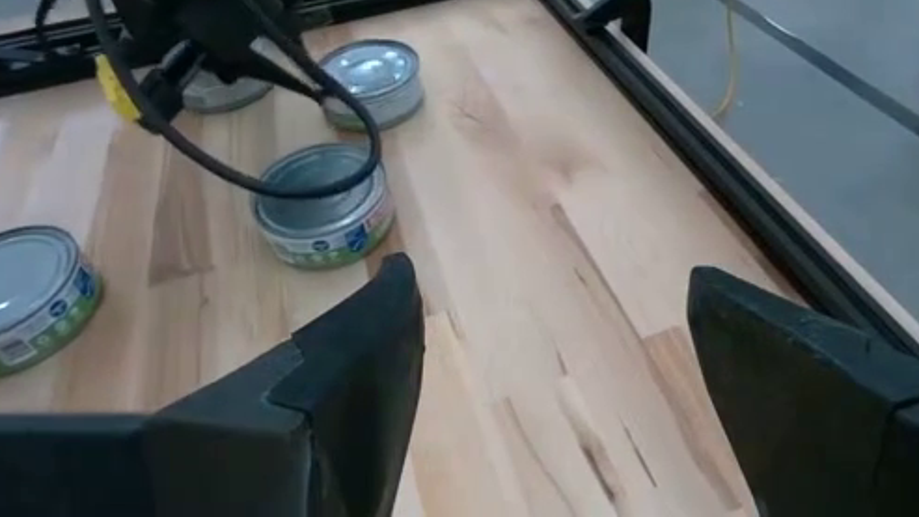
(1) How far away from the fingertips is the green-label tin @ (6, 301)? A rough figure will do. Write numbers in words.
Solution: fourteen inches
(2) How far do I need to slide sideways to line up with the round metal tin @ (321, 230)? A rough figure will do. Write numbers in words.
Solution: left five inches
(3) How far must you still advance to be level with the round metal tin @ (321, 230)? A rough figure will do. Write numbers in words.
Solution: nine inches
